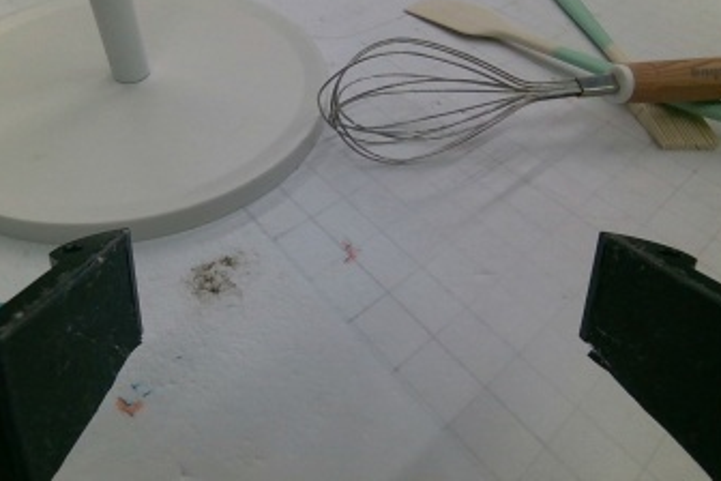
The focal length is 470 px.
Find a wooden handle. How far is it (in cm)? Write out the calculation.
Location: (715, 78)
Endpoints: (697, 58), (699, 99)
Apparent size = √((699 − 697)² + (99 − 58)²) = 41 px
True size ≈ 2.1 cm
Depth = focal length × true size ÷ apparent size = 470 × 2.1 ÷ 41 = 24.1 cm
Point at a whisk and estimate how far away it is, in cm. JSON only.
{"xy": [415, 97], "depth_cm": 26.4}
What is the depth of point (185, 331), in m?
0.167
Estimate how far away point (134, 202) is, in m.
0.190
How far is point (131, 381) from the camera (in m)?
0.154
